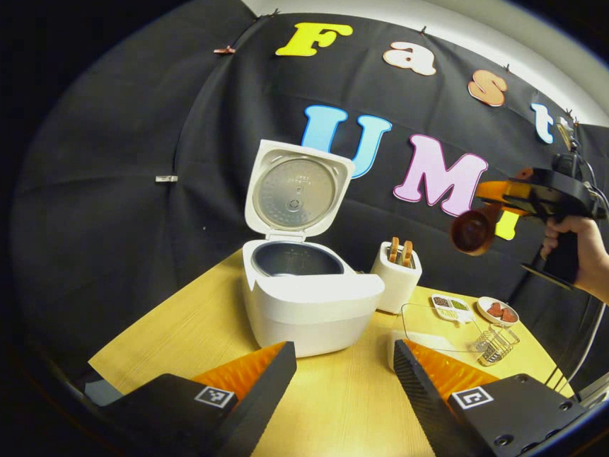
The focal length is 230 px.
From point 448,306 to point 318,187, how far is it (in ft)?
1.983

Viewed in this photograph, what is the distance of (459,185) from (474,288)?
1.726ft

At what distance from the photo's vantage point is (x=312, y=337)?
0.323 meters

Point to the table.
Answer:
(341, 415)

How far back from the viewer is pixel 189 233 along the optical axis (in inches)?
34.25

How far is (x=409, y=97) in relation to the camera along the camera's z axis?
67.4 centimetres

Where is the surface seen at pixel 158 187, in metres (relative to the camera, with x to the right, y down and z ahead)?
(-0.579, -0.187, 0.741)

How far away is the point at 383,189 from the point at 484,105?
65.6 cm

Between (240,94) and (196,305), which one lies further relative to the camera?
(240,94)

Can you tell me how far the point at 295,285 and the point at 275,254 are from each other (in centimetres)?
23.6

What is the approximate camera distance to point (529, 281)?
54.5 cm

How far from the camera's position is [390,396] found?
27.5 cm

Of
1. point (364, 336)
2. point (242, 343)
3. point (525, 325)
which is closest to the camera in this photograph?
point (242, 343)

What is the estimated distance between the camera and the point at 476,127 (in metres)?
0.623

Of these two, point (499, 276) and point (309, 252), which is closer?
point (309, 252)

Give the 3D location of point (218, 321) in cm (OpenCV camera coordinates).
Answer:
(-19.8, 22.4, 43.3)

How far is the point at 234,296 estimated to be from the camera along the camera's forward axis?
0.536 m

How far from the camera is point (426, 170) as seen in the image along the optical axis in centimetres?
72.6
